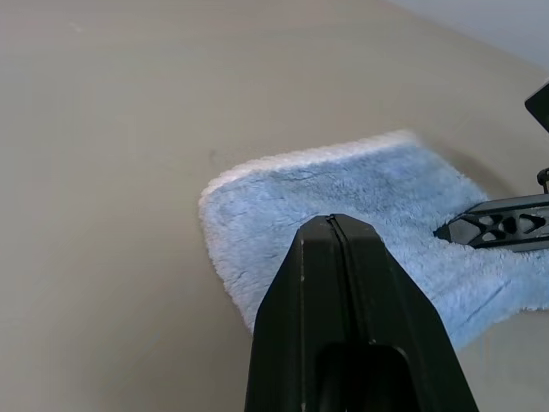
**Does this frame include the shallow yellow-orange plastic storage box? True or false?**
False.

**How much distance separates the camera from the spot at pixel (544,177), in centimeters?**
22.5 cm.

